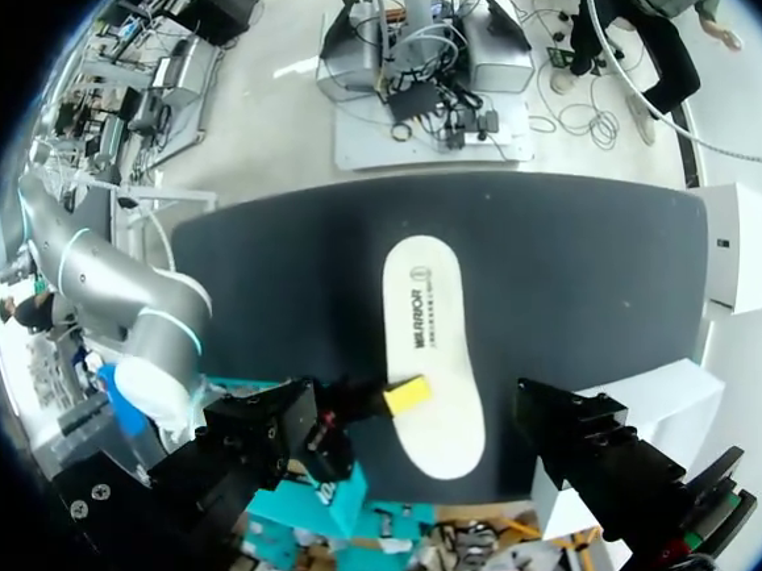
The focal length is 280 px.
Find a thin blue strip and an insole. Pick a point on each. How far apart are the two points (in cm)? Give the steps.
Thin blue strip: at (187, 332), depth ~ 23.7 cm
Insole: at (441, 430), depth ~ 24.0 cm
Gap across the image ~ 29.7 cm
Depth gap = 24.0 - 23.7 = 0.3 cm
Total distance = sqrt(gap across the image**2 + depth gap**2) = sqrt(29.7**2 + 0.3**2) = 29.7 cm
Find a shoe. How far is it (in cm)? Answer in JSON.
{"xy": [561, 82], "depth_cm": 89.0}
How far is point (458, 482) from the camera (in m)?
0.484
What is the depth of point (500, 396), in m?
0.434
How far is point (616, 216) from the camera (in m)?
0.356
